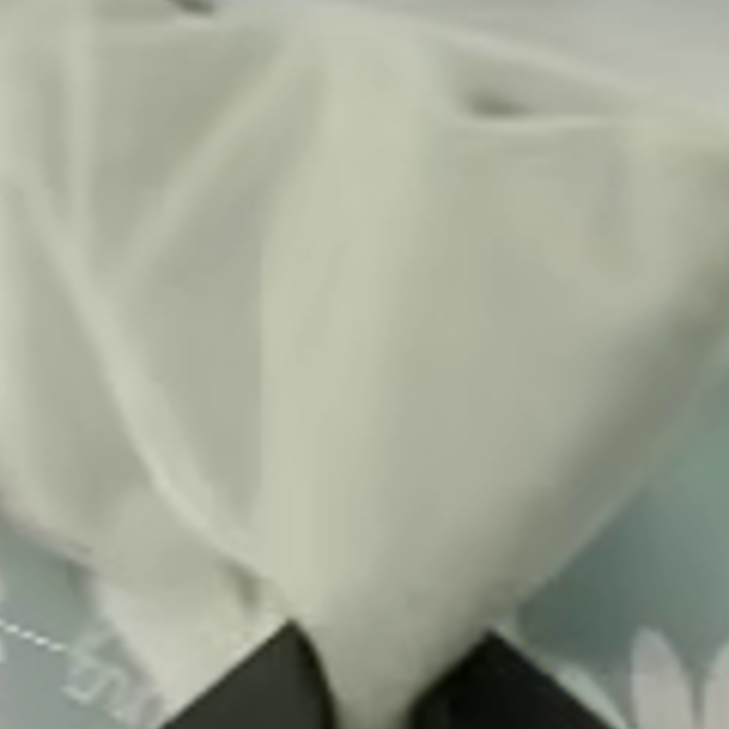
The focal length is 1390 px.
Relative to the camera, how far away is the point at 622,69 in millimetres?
249

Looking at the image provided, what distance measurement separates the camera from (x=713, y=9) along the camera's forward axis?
23.4 cm

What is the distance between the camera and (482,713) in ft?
0.497

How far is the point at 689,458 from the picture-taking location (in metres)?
0.257

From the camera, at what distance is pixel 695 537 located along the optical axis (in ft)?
0.852

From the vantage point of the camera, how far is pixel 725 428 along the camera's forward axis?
0.826ft

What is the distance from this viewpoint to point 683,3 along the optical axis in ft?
0.781
